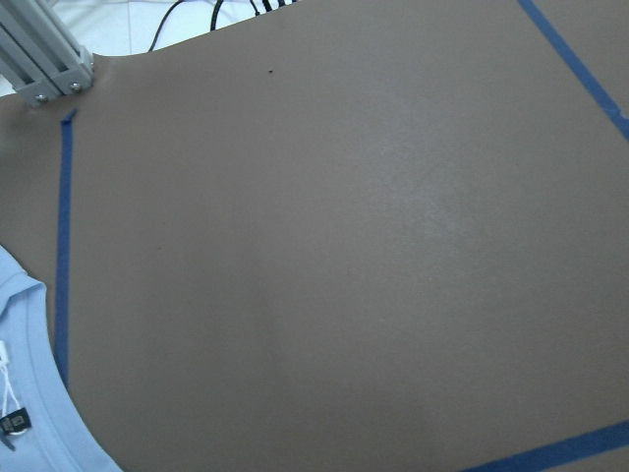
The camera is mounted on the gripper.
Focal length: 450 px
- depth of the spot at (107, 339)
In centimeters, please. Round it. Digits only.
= 30
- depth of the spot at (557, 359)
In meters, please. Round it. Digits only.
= 0.24
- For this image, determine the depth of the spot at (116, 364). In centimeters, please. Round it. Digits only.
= 29
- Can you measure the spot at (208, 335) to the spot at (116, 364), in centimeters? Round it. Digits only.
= 6
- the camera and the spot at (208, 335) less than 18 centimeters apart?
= no
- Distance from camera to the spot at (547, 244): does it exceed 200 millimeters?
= yes
